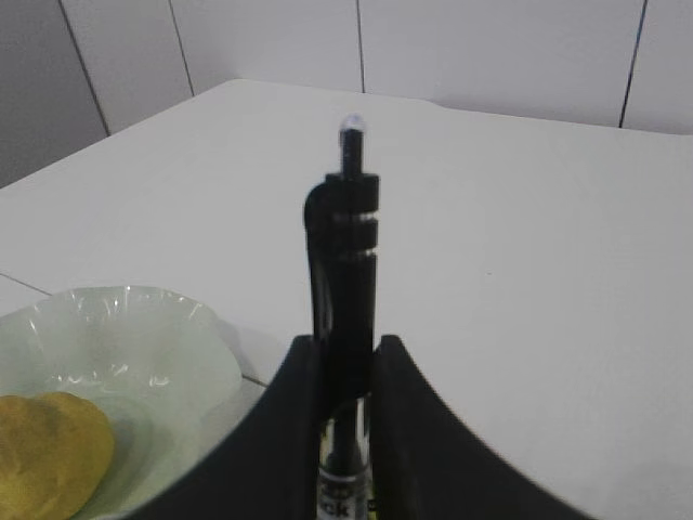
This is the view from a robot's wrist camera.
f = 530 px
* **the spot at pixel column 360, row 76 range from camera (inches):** 36.1
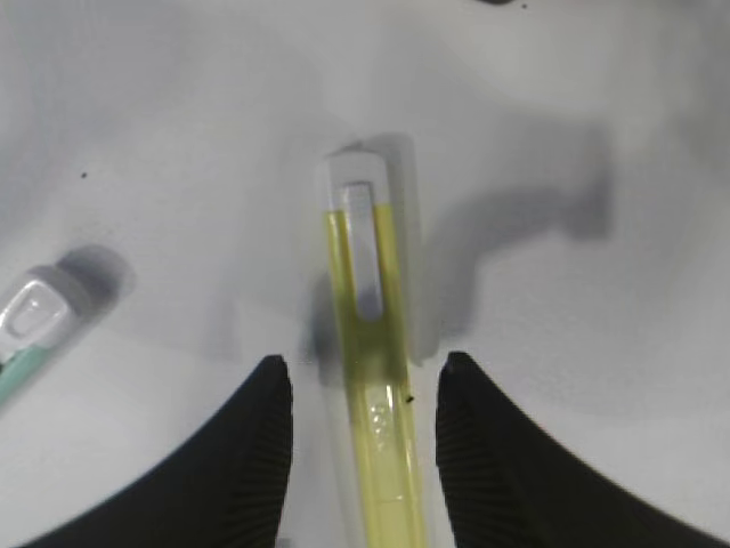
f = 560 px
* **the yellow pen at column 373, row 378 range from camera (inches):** 5.4
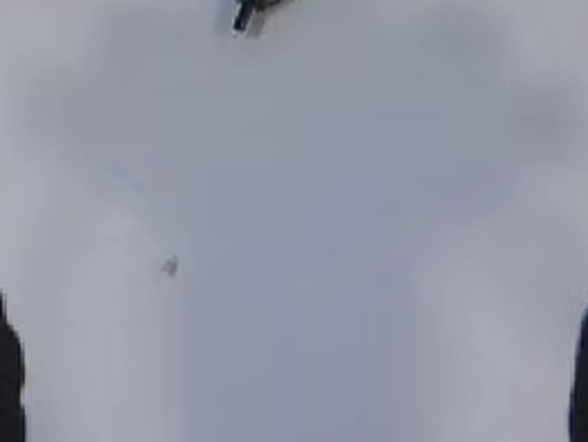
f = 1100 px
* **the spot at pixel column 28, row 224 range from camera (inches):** 14.2
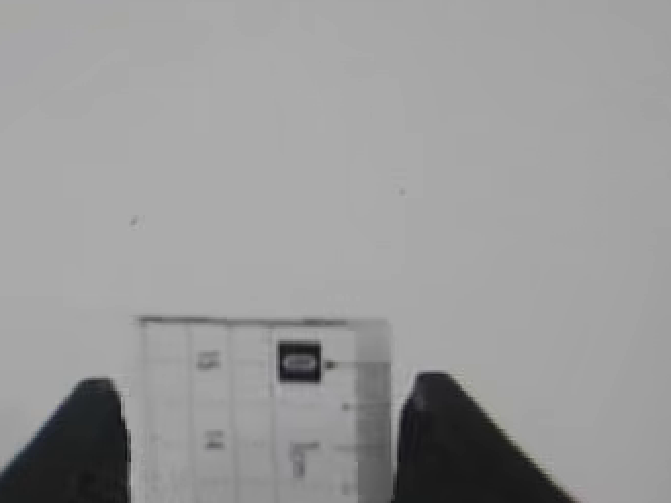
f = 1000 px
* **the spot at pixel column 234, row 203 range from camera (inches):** 17.2
